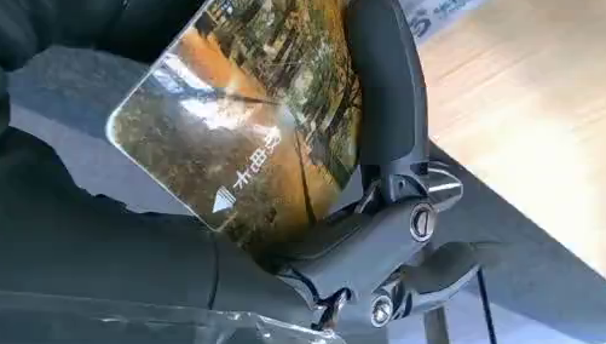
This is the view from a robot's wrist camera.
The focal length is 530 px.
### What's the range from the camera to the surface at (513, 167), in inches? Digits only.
11.4

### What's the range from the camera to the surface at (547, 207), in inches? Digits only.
12.9

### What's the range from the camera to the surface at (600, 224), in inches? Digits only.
13.6

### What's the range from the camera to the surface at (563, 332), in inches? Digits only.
129.6

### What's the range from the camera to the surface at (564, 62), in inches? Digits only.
8.8

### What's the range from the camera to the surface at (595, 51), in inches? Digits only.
8.6

